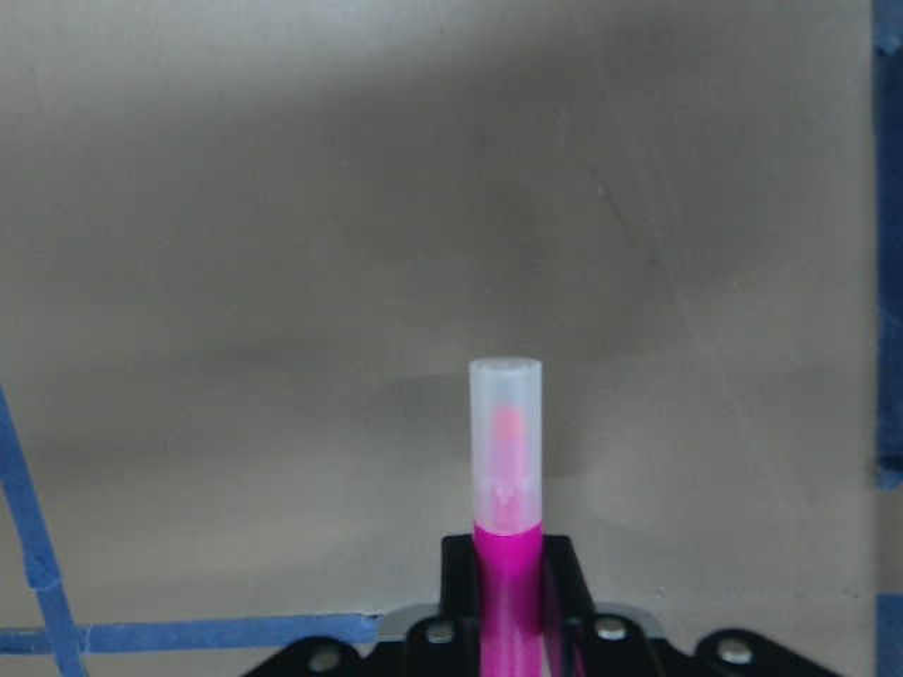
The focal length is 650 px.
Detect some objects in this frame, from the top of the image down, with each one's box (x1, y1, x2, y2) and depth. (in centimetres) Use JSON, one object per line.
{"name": "blue tape", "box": [0, 389, 87, 677], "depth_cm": 19.8}
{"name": "blue tape", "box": [0, 614, 378, 656], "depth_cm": 19.0}

